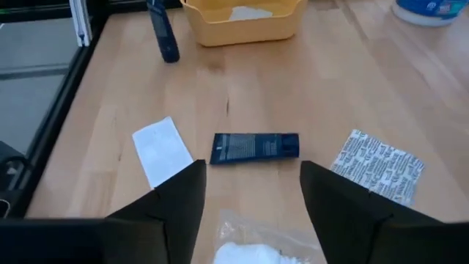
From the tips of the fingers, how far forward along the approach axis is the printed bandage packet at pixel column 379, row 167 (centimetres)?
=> Approximately 14.0 cm.
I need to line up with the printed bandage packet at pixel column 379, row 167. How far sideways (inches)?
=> It's 6.1 in to the right.
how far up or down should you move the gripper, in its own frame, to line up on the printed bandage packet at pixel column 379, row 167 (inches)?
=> Go 3.0 in down.
